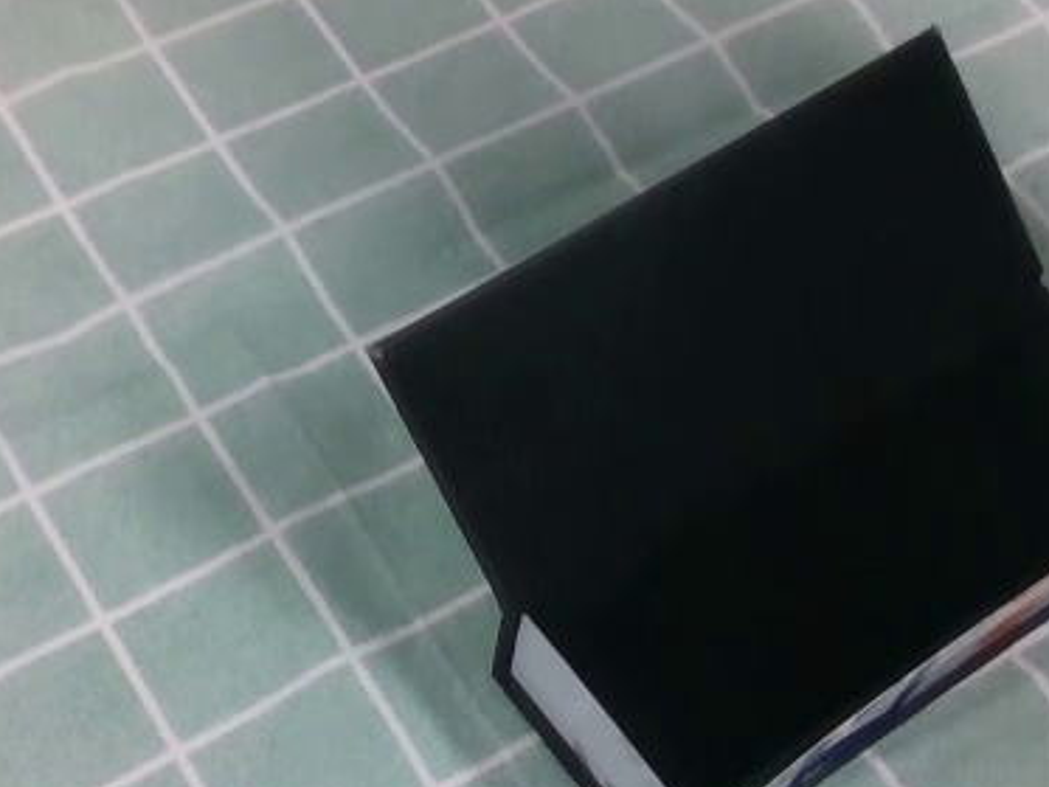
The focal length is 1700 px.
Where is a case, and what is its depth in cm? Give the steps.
Location: (802, 476)
Edge pixels: (616, 208), (941, 690)
Size in the image = √((941 − 616)² + (690 − 208)²) = 581 px
Actual size ≈ 13.5 cm
Distance = focal length × actual size / size in the image = 1700 × 13.5 / 581 = 39.5 cm
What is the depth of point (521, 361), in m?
0.38
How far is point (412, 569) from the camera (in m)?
0.42
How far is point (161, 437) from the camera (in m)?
0.43
